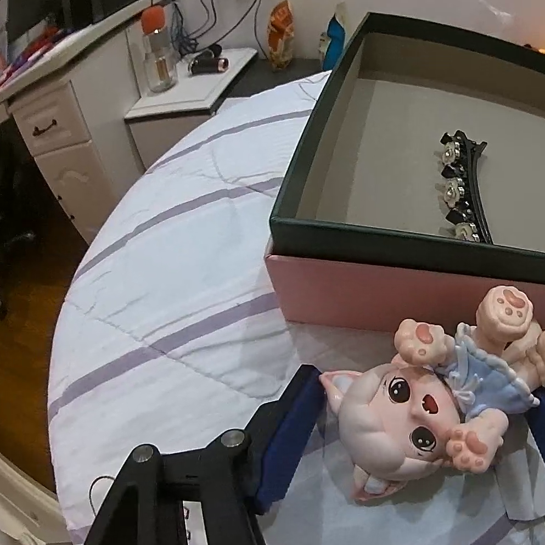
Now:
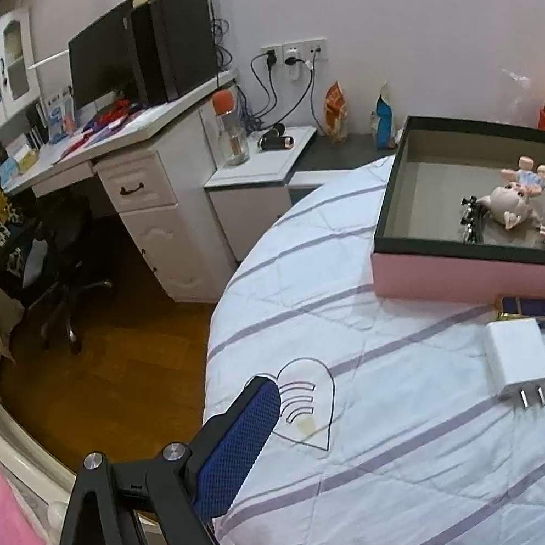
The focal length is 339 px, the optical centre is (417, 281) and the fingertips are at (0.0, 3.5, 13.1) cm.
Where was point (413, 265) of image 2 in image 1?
[343, 278]
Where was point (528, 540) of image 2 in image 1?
out of view
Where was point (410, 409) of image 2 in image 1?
out of view
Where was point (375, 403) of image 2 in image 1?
out of view
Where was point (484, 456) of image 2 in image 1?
out of view
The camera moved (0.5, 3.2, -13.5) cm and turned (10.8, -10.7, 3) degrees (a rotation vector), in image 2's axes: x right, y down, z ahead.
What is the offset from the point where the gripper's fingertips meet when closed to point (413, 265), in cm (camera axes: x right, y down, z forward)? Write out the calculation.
Match in image 1: (343, 278)
Lens distortion: small
Corrected for the turn = (343, 278) rotated by (-10.8, 10.7, -3) degrees = (409, 344)
Parallax in y = 344 − 265 = 79 px
Pixels from centre = 344 − 281 = 63 px
Depth = (focal length × move down − pixels from centre × move ahead) / parallax = (339 × 3.2 − 63 × (-13.5)) / 79 = (1084.8 − (-850.5)) / 79 = 1935.3 / 79 = 24.5 cm
Right of the camera = (x − centre x) × depth / focal length = (413 − 417) × 24.5 / 339 = -0.3 cm
Down from the camera = (y − centre y) × depth / focal length = (265 − 281) × 24.5 / 339 = -1.2 cm
Offset = (right, down, depth) − fingertips = (-0.3, -1.2, 24.5) − (0.0, 3.5, 13.1) = (-0.3, -4.7, 11.4) cm
Would the fingertips close on that exact spot? no
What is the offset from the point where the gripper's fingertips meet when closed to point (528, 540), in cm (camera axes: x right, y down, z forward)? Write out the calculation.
Match in image 1: out of view, so can't triangulate
Depth ≈ 14.5 cm
Right of the camera ≈ 6.4 cm
Down from the camera ≈ 15.0 cm
Offset = (right, down, depth) − fingertips = (6.4, 15.0, 14.5) − (0.0, 3.5, 13.1) = (6.4, 11.5, 1.4) cm
Would the fingertips close on that exact spot? no
